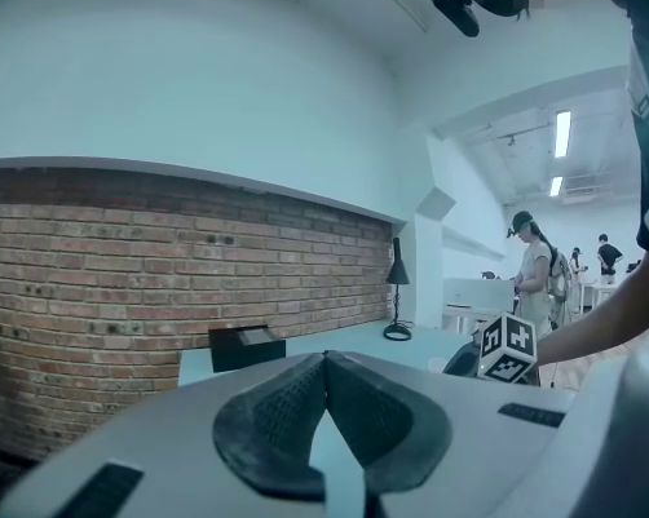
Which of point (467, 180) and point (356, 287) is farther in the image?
point (467, 180)

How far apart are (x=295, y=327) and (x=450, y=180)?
1482 mm

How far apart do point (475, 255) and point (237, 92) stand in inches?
135.48

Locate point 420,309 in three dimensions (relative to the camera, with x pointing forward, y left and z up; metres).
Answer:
(1.219, -0.648, -0.341)

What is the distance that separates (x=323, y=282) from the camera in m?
1.02

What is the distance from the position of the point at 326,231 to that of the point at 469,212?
2.18 meters

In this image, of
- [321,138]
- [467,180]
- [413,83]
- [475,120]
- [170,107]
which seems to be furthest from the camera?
[467,180]

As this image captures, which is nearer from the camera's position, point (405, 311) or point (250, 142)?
point (250, 142)

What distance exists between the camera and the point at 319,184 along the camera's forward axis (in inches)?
33.88

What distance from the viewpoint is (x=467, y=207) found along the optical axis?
2.08 meters

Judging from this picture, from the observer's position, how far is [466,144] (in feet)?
7.99

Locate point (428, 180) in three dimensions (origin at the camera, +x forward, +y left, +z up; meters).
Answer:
(1.140, -0.681, 0.516)

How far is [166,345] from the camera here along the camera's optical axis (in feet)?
1.96

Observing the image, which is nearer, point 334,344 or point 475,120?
point 334,344

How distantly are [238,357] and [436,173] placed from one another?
1.47 metres

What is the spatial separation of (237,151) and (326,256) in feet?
2.14

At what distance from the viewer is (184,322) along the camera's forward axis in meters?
0.65

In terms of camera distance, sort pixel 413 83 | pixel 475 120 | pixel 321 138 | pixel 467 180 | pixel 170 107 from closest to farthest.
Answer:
pixel 170 107, pixel 321 138, pixel 475 120, pixel 413 83, pixel 467 180

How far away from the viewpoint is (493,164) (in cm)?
288.3

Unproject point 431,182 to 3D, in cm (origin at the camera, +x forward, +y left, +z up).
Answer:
(112.8, -69.1, 49.4)

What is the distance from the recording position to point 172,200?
634mm

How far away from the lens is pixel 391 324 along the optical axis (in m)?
1.04

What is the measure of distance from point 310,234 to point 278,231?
176 mm
